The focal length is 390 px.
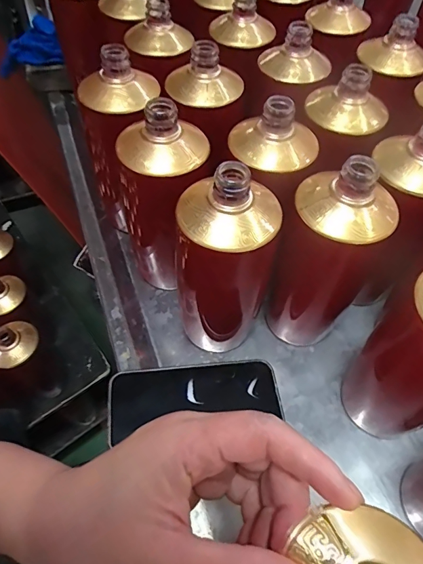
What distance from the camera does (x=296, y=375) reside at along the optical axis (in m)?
0.401

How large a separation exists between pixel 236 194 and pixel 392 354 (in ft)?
0.553

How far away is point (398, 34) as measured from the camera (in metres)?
0.409

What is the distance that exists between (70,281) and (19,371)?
65.6 centimetres

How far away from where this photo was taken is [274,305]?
0.406 m

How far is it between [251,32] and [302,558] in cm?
49.5

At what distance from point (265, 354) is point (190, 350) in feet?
0.256

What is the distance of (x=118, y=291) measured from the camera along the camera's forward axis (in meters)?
0.448

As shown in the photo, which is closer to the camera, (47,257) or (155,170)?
(155,170)

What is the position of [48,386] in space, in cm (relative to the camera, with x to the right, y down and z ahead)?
(-29.0, 18.5, 69.8)

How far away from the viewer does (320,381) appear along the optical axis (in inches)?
15.61

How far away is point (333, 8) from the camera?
45.9 cm

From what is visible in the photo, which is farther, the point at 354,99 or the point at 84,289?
the point at 84,289

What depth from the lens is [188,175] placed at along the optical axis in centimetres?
32.6

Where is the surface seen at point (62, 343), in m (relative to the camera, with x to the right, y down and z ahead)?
(-0.289, 0.119, 0.759)

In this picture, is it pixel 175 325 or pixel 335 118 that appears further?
pixel 175 325

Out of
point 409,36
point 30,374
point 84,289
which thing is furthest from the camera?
point 84,289

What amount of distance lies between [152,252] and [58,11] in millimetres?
362

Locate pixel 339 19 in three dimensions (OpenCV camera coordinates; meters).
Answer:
(0.153, -0.311, 0.467)

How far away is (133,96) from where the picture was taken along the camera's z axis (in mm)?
380

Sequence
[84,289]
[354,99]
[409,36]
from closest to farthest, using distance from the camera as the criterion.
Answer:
[354,99]
[409,36]
[84,289]

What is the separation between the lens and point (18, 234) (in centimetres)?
92.7

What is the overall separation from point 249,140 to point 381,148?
11.7cm
